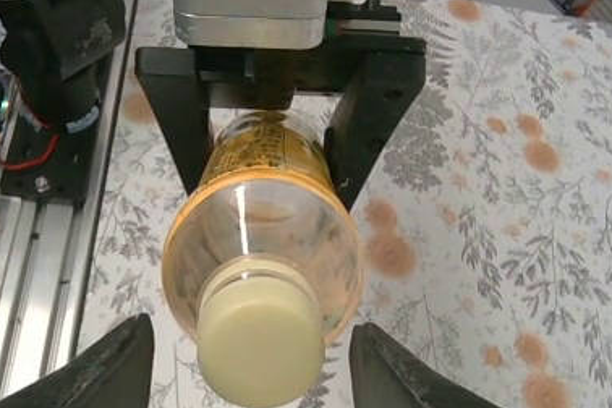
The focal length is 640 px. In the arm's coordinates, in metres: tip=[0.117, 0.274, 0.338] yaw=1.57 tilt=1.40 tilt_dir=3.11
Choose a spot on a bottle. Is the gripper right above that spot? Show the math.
Bottle: at (263, 216)
Where the gripper would land: (249, 335)
Offset right in the image ≈ 0.004 m
Offset up in the image ≈ 0.038 m
Image right, in the arm's axes = (cos(yaw), sin(yaw)) = (cos(1.57), sin(1.57)) = (0.001, 1.000)
Image up, in the arm's axes = (-sin(yaw), cos(yaw)) = (-1.000, 0.001)
Move = offset right * image right + offset up * image up = 0.004 * (0.001, 1.000) + 0.038 * (-1.000, 0.001) = (-0.038, 0.004) m
Goal = tip + move = (0.117, 0.274) + (-0.038, 0.004) = (0.079, 0.278) m
Length of the move = sqrt((-0.038)^2 + 0.004^2) = 0.038 m
Lined up (within 0.02 m)? 0.038 >= 0.02, so no
